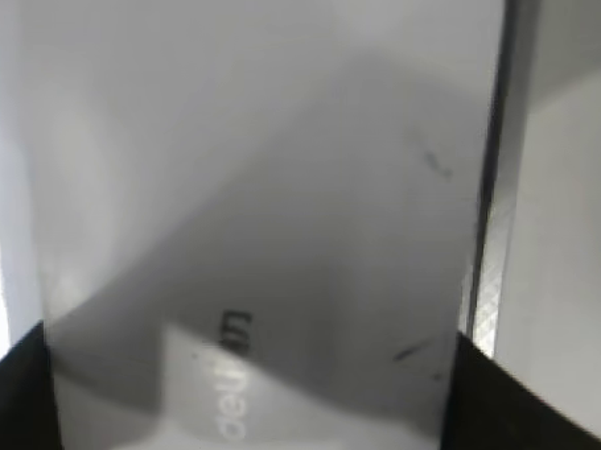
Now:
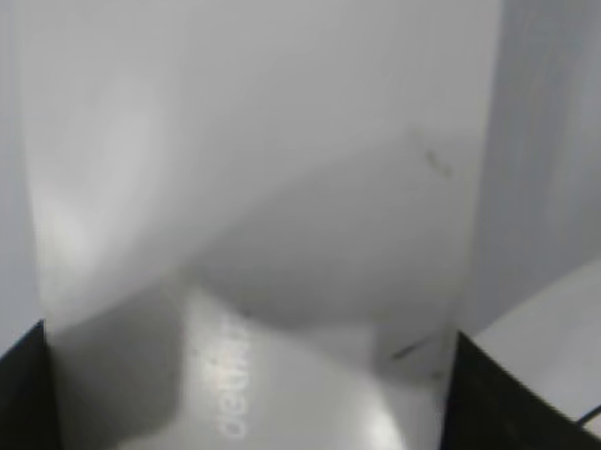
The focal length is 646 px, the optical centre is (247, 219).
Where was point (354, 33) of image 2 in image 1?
out of view
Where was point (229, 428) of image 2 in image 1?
moved
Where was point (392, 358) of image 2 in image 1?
moved
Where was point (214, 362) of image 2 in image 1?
moved
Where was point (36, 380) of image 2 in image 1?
on the gripper
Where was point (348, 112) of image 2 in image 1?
out of view
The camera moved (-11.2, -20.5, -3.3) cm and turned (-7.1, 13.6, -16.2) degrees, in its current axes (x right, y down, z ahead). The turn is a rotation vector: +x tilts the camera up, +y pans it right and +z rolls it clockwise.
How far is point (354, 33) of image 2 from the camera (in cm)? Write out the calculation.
Same point in image 1: out of view, so can't triangulate
Depth ≈ 7.8 cm
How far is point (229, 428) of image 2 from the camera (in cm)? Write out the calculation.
Same point in image 1: it moved, so can't triangulate
Depth ≈ 9.8 cm
